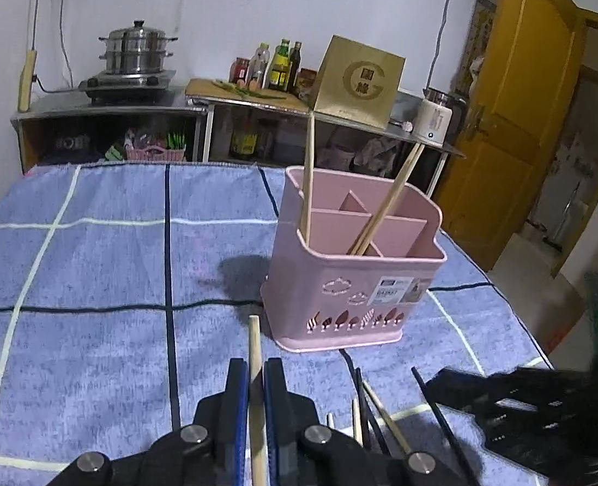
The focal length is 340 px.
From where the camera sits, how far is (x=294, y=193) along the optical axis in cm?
27.3

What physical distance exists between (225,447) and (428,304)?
389 mm

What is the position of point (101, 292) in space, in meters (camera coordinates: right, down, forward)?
(-0.197, 0.046, 0.292)

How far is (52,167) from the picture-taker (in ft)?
1.501

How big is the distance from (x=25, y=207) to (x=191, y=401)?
39.4cm

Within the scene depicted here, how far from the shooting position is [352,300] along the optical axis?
287 mm

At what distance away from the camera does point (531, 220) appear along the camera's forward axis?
10.059 ft

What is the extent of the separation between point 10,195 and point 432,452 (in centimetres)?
65.5

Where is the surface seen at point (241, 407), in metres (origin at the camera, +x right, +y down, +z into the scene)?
(-0.016, 0.047, 0.086)

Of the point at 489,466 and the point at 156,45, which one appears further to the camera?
the point at 156,45

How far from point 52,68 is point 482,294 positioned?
1.648 metres

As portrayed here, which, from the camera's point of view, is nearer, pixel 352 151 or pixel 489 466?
pixel 489 466

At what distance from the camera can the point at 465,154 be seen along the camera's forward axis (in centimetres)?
146.7

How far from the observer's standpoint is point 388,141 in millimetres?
1497

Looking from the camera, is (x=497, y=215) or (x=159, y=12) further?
(x=497, y=215)

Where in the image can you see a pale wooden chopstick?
(259, 473)

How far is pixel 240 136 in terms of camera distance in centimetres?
146.8

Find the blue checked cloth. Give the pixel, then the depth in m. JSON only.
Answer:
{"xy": [71, 282], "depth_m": 0.290}

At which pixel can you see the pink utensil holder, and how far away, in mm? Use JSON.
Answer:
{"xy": [349, 277], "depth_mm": 266}

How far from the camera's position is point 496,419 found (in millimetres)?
145
